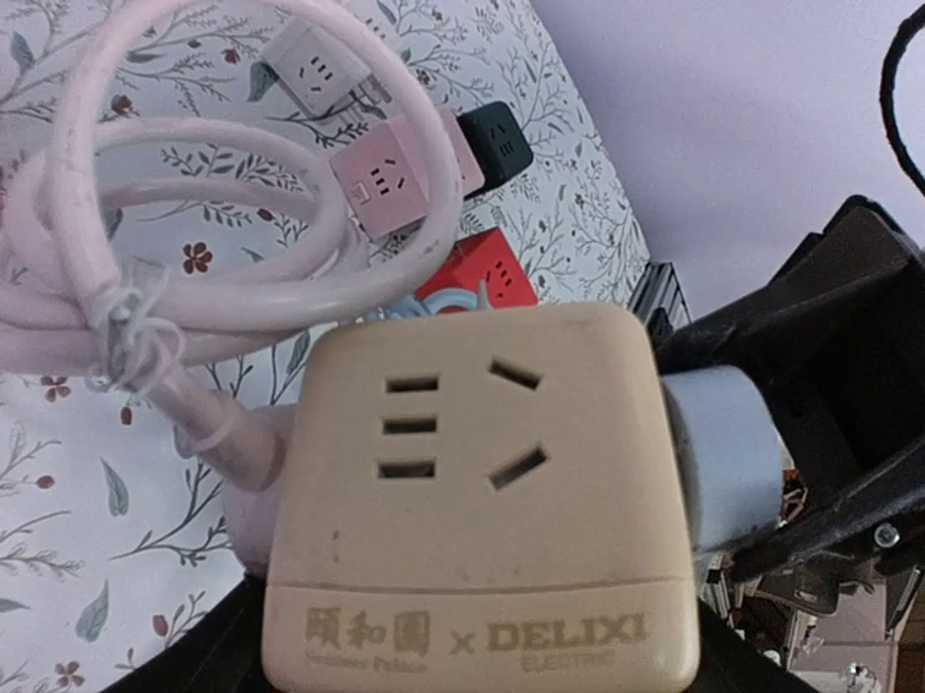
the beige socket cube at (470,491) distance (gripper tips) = 0.04 m
